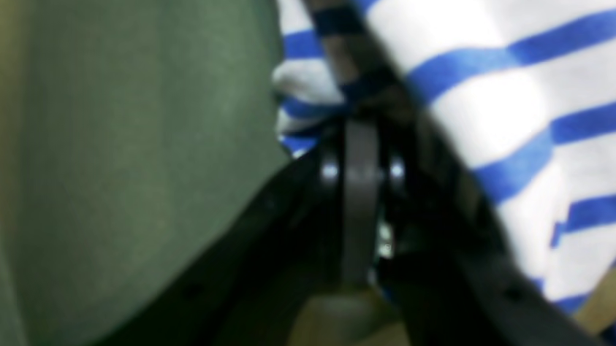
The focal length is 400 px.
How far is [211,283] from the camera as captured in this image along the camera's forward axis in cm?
6.5

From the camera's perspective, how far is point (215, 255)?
72 mm

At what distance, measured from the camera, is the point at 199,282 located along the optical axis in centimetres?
6.6

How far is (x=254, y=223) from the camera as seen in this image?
0.079 metres

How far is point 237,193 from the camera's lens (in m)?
0.110

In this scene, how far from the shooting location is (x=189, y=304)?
6.2 cm

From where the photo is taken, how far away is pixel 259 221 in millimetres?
80

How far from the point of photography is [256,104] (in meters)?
0.106

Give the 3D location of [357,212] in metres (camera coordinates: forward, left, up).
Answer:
(0.094, -0.012, -0.009)

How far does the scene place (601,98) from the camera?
0.281 ft
